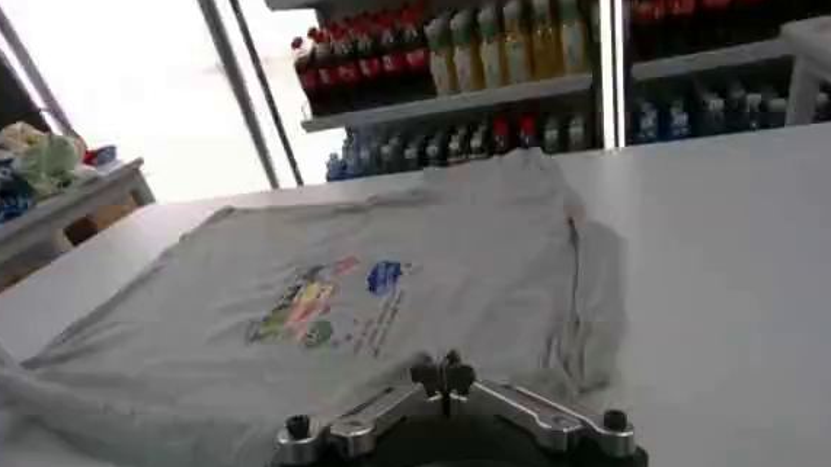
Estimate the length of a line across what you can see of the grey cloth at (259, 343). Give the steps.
Real size ≈ 51.3 cm
Edge pixels: (23, 412), (577, 252)
Size in the image = sqrt((577 - 23)^2 + (412 - 252)^2) = 577 px
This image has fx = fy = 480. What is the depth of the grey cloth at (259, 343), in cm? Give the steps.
Distance = focal length * real size / size in the image = 480 * 51.3 / 577 = 42.7 cm
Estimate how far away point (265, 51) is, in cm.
214.8
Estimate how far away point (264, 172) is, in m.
2.532
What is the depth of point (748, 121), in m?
1.215
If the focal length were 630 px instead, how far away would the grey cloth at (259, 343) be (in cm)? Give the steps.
Distance = focal length * real size / size in the image = 630 * 51.3 / 577 = 56.0 cm
